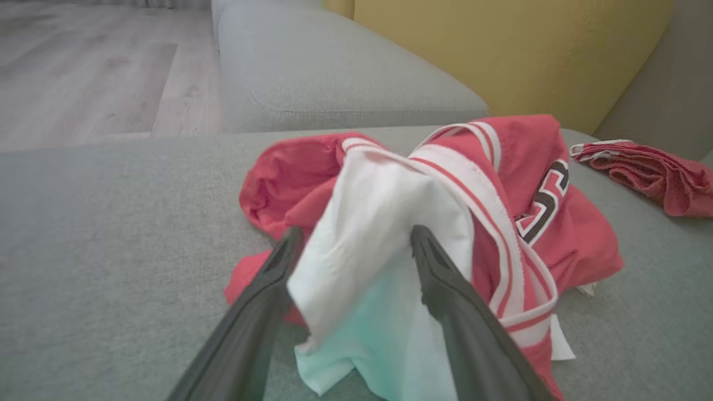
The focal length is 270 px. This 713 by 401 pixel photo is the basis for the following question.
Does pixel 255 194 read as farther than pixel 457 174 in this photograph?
Yes

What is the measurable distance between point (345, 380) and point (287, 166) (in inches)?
4.43

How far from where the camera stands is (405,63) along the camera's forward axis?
2.192 feet

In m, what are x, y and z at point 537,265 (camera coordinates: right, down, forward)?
(0.088, 0.025, 0.131)

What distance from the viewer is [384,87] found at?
1.752 feet

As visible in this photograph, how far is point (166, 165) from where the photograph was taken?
22.1 cm

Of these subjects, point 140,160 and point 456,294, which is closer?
point 456,294

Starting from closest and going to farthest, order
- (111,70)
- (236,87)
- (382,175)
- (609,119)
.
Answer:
(382,175), (236,87), (609,119), (111,70)

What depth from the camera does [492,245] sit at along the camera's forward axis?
0.410 feet

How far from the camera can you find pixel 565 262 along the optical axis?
0.503 ft

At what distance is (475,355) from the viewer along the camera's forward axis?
0.06 meters

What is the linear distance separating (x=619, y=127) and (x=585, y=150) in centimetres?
54.9

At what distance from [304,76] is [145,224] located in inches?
16.74

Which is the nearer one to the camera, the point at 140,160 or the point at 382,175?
the point at 382,175

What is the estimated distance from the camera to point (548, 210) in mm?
153

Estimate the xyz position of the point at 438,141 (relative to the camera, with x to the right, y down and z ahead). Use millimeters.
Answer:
(50, -44, 168)

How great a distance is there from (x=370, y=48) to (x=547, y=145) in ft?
2.27

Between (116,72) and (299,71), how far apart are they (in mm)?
1354

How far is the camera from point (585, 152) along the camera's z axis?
1.119 feet

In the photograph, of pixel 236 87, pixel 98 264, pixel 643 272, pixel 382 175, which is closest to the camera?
pixel 382 175

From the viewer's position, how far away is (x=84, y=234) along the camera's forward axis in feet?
0.51

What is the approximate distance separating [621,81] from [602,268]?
0.75m

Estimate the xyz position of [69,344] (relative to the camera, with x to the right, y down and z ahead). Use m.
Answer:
(-0.129, 0.059, 0.114)
